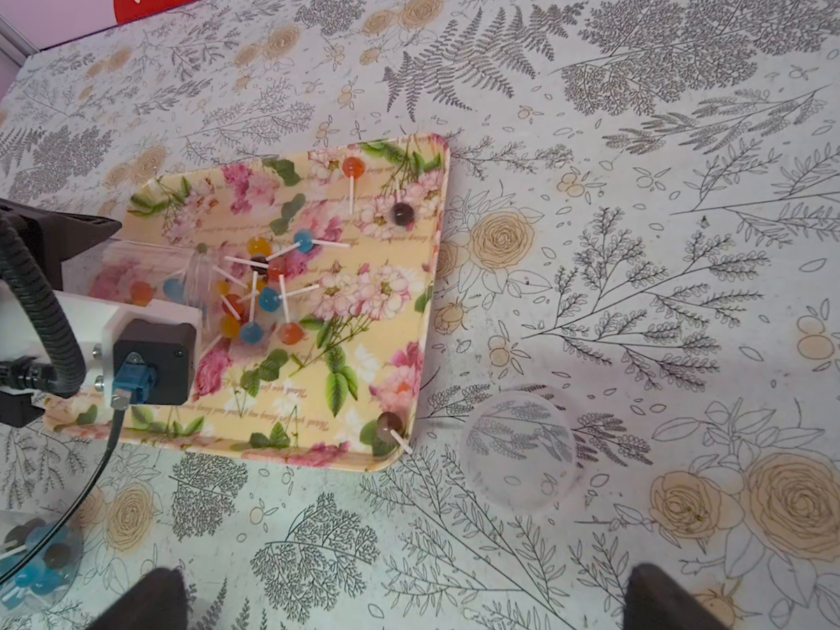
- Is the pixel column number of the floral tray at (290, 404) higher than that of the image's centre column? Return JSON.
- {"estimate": "no"}
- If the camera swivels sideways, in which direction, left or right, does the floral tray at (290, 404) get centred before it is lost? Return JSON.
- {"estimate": "left"}
